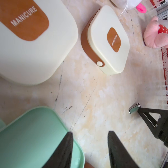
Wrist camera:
[request] sideways offset the mint lid @ 19,138 vs gripper
A. right: 0.072 m B. left: 0.072 m
[reply] B
[request] How far off is the mint lid @ 19,138 from whoever took this picture?
A. 0.039 m B. 0.153 m C. 0.097 m D. 0.062 m
[reply] C
